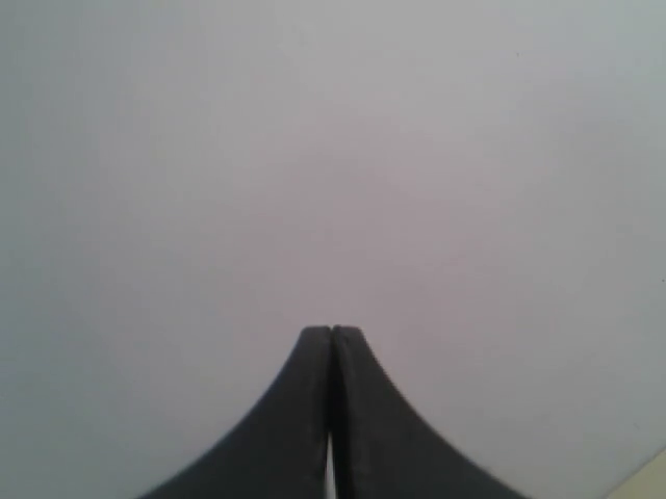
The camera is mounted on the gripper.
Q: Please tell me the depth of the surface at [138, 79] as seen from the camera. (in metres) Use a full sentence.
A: The range from the camera to the surface at [138, 79] is 0.632 m.
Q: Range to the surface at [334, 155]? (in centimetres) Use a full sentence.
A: From where the picture was taken, the surface at [334, 155] is about 65.8 cm away.
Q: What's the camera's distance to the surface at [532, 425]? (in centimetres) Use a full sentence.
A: Seen from the camera, the surface at [532, 425] lies at a depth of 66.8 cm.
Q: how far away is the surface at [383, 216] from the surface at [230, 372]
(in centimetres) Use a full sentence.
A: The distance from the surface at [230, 372] to the surface at [383, 216] is 28.1 cm.
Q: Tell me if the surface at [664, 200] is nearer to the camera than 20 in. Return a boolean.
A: false
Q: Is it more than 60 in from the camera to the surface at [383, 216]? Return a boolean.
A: false
